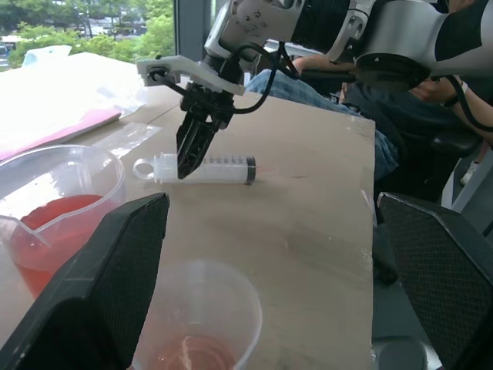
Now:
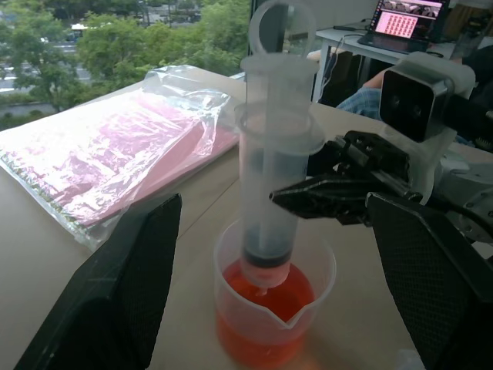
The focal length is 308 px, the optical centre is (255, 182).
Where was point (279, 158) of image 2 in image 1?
moved
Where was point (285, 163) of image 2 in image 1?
moved
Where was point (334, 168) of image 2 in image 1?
moved
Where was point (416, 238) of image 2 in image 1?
on the gripper
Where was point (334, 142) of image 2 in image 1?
moved
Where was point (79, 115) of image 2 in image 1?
out of view
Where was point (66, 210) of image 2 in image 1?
out of view
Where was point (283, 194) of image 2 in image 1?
moved
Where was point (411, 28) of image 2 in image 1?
hidden
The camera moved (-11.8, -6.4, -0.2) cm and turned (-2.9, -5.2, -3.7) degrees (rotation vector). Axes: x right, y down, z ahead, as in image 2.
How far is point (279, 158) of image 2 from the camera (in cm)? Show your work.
Match in image 1: it moved, so can't triangulate
Depth by eye ≈ 16.9 cm
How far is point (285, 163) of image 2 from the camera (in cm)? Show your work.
Match in image 1: it moved, so can't triangulate
Depth by eye ≈ 17.1 cm
